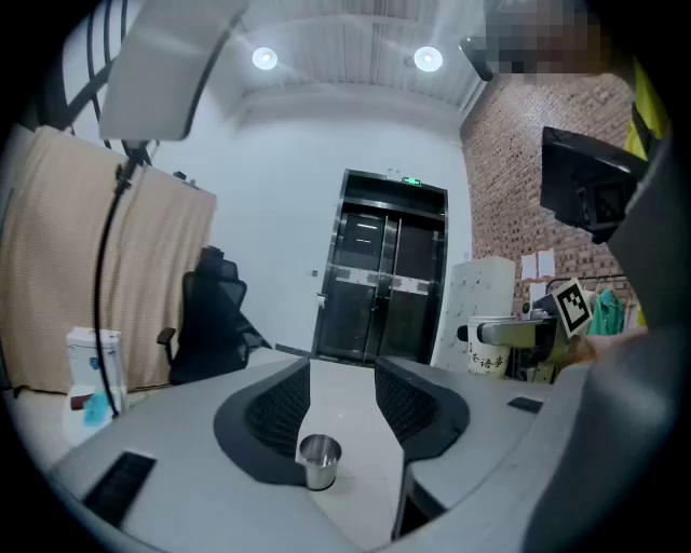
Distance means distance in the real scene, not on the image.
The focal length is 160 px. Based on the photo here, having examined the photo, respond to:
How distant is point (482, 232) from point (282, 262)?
337.4cm

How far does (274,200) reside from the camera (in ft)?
8.117

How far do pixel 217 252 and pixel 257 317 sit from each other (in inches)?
61.60

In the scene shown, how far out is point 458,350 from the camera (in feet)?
6.086

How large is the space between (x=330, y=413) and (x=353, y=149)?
12.699 feet

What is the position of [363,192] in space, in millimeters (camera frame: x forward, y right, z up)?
(2638, 278, 1469)

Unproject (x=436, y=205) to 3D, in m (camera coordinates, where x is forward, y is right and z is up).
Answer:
(2.689, 1.673, 1.340)

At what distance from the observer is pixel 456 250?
8.260 ft

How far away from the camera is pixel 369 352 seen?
100.72 inches

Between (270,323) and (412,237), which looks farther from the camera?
(412,237)

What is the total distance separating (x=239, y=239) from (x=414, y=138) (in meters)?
3.898

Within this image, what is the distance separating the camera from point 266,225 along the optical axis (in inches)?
96.40

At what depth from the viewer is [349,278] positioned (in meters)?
2.620

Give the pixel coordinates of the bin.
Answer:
(319, 461)

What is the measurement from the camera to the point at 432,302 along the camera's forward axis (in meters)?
2.588

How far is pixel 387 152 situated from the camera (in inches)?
101.53

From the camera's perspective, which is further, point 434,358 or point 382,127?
point 382,127
